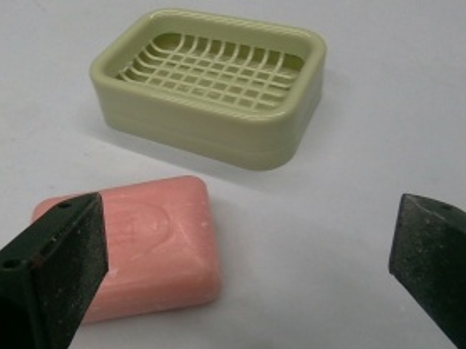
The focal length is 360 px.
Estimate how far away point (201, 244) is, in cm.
13.9
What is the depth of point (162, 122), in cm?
19.5
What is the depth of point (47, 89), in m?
0.249
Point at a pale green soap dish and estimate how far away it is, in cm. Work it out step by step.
Position in the image: (207, 79)
Endpoints: (90, 68), (315, 105)
Apparent size = sqrt((315 - 90)^2 + (105 - 68)^2) = 228 px
True size ≈ 12.6 cm
Distance = focal length * true size / apparent size = 360 * 12.6 / 228 = 19.9 cm
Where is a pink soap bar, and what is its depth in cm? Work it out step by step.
Position in the image: (162, 278)
Endpoints: (134, 185), (154, 311)
Apparent size = sqrt((154 - 134)^2 + (311 - 185)^2) = 128 px
True size ≈ 5.2 cm
Distance = focal length * true size / apparent size = 360 * 5.2 / 128 = 14.6 cm
